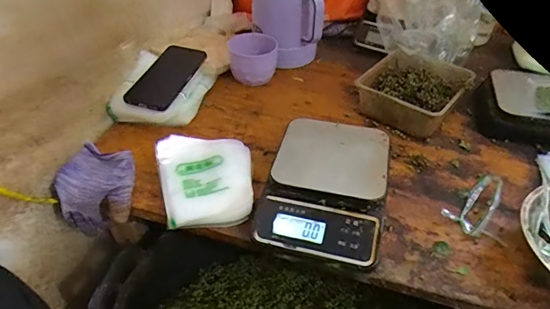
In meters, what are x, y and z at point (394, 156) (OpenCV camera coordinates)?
(0.184, 0.003, 0.629)

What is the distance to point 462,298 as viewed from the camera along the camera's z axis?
1.478 ft

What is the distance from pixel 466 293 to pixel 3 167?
0.567 m

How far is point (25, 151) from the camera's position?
1.723 feet

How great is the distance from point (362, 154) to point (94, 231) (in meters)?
0.399

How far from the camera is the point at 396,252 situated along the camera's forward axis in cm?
49.4

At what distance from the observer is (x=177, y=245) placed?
0.681m

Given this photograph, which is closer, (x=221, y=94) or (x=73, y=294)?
(x=73, y=294)

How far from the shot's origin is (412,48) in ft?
2.522

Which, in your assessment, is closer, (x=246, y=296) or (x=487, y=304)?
(x=487, y=304)

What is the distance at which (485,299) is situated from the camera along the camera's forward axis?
44.6 centimetres

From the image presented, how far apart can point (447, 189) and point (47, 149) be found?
55.9 centimetres

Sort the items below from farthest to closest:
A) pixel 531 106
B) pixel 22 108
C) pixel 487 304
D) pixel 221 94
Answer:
pixel 221 94, pixel 531 106, pixel 22 108, pixel 487 304

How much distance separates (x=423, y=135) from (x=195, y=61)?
1.379 feet

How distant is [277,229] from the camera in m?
0.492

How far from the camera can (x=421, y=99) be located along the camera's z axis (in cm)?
66.1

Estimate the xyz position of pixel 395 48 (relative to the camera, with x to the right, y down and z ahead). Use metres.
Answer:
(0.234, -0.206, 0.791)

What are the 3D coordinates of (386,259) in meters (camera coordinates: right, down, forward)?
(0.132, 0.125, 0.482)

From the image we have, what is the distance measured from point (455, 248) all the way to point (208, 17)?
786 millimetres

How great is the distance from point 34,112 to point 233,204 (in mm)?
286

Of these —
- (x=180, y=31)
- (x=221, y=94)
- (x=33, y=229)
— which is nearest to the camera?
(x=33, y=229)

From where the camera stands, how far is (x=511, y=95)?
26.75 inches
